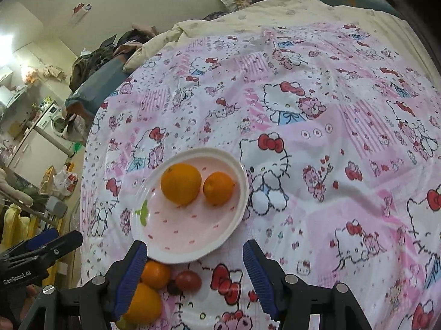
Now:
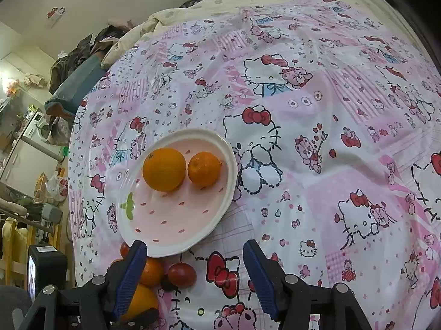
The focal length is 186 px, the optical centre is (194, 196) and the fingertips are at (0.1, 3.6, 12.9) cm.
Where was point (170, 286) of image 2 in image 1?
[176, 291]
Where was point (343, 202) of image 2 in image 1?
[339, 230]
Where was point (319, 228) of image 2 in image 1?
[315, 251]
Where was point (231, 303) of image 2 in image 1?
[231, 310]
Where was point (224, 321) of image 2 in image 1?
[223, 326]
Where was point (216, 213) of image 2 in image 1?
[225, 230]
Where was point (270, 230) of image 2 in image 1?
[272, 249]
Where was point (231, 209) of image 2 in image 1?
[239, 226]
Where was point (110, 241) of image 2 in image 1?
[120, 244]
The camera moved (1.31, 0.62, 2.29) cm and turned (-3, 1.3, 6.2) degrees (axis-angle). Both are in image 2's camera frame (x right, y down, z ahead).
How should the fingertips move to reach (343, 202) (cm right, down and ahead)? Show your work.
In image 1: (339, 230)
Lens distortion: too large to triangulate
Depth by eye ≈ 14.5 cm
Right of the camera ≈ 15.3 cm
Down from the camera ≈ 0.6 cm
Offset = (right, down, depth) − fingertips = (15.3, 0.6, 14.5) − (0.1, 3.6, 12.9) = (15.2, -3.0, 1.6) cm
Is that point where the fingertips would close? no
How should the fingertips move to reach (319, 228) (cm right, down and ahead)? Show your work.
In image 1: (315, 251)
Lens distortion: too large to triangulate
Depth by eye ≈ 14.8 cm
Right of the camera ≈ 12.1 cm
Down from the camera ≈ 3.1 cm
Offset = (right, down, depth) − fingertips = (12.1, 3.1, 14.8) − (0.1, 3.6, 12.9) = (12.0, -0.5, 1.9) cm
Is that point where the fingertips would close? no
